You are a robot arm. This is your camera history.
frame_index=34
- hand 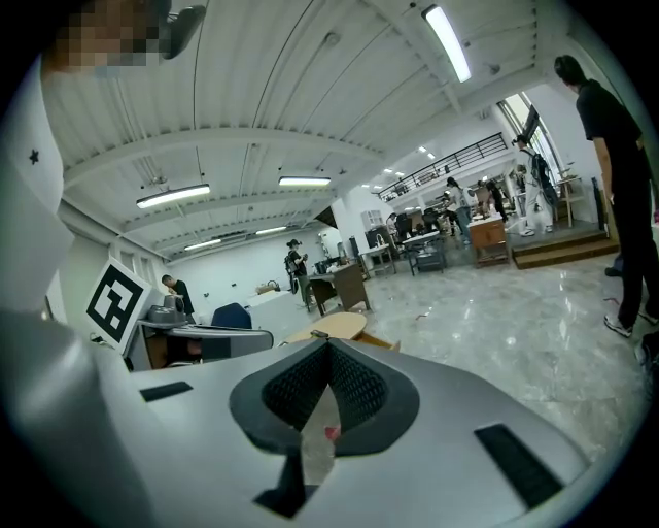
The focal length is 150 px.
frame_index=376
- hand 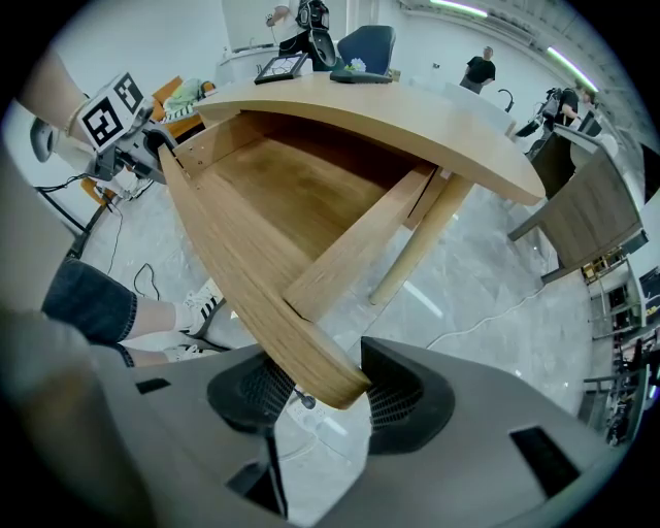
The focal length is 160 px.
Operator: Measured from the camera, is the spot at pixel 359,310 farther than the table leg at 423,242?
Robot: yes
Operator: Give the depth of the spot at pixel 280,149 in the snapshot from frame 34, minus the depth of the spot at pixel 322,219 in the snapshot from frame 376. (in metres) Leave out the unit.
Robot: 1.96
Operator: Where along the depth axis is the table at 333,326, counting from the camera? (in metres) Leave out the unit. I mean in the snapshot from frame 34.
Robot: 1.16
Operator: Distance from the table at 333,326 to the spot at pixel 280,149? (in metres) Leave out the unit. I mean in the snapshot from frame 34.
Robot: 2.65
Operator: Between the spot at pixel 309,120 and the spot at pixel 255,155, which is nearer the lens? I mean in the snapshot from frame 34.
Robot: spot at pixel 309,120
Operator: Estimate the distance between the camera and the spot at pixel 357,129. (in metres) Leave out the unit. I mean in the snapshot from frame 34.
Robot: 2.10
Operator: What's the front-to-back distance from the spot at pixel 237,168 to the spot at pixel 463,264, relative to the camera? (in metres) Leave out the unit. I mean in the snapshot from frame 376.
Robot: 0.32
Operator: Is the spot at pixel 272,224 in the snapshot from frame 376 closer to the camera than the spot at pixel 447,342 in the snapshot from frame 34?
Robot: yes
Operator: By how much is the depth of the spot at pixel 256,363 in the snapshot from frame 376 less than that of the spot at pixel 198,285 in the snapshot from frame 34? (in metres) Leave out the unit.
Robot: 4.10
